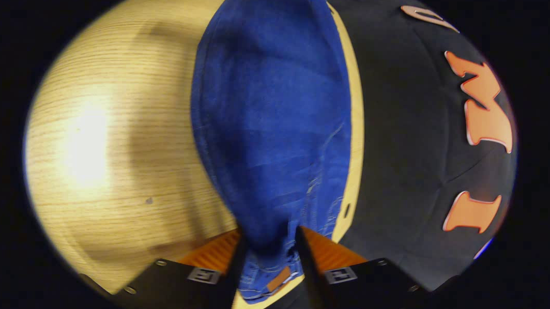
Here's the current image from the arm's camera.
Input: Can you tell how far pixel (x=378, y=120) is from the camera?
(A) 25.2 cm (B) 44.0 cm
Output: B
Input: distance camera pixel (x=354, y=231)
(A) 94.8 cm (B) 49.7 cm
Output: B
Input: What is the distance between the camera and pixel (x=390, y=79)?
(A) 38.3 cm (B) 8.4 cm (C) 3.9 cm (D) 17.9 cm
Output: A
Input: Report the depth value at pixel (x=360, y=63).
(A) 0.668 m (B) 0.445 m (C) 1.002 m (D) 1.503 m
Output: B
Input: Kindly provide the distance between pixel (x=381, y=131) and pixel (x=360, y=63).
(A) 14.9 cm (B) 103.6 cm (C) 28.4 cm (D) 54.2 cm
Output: C
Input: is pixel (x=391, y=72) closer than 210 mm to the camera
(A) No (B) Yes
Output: A
